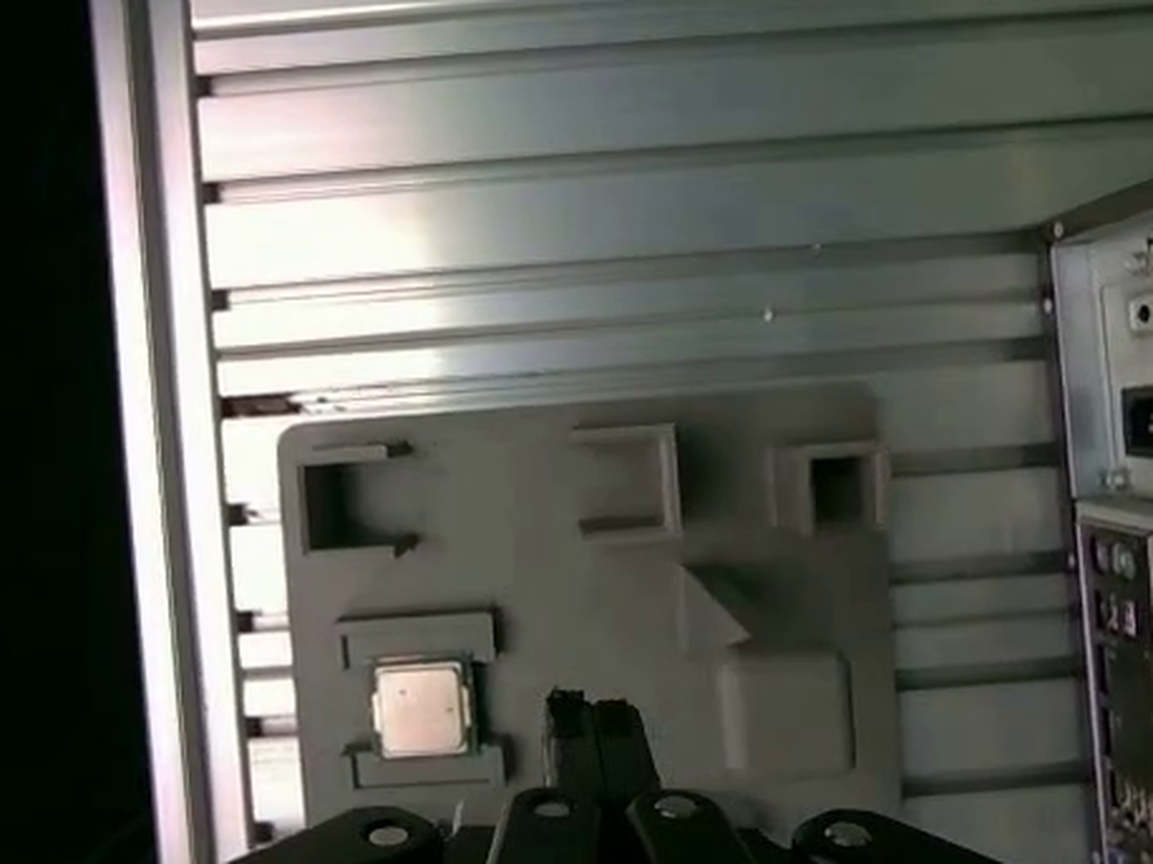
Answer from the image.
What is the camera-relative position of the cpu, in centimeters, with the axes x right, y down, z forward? (-4.5, 9.8, 35.0)
